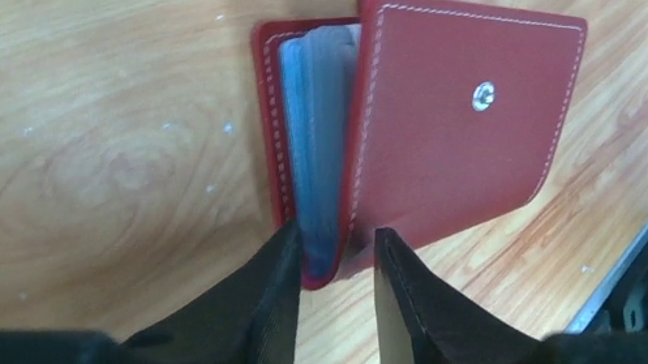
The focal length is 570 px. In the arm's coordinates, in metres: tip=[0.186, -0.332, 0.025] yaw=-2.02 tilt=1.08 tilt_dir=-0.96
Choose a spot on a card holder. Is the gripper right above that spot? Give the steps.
Card holder: at (467, 65)
Spot straight below the gripper: (338, 238)
Error right in the image ~ 0.029 m
Error up in the image ~ 0.047 m
Image right, in the arm's axes = (cos(yaw), sin(yaw)) = (cos(-2.02), sin(-2.02)) = (-0.434, -0.901)
Image up, in the arm's axes = (-sin(yaw), cos(yaw)) = (0.901, -0.434)
Move = error right * image right + error up * image up = 0.029 * (-0.434, -0.901) + 0.047 * (0.901, -0.434) = (0.030, -0.047) m
Goal = tip + move = (0.186, -0.332) + (0.030, -0.047) = (0.216, -0.379) m
Distance to move = sqrt(0.030**2 + (-0.047)**2) = 0.056 m
Lined up (within 0.02 m)? 0.056 >= 0.02, so no
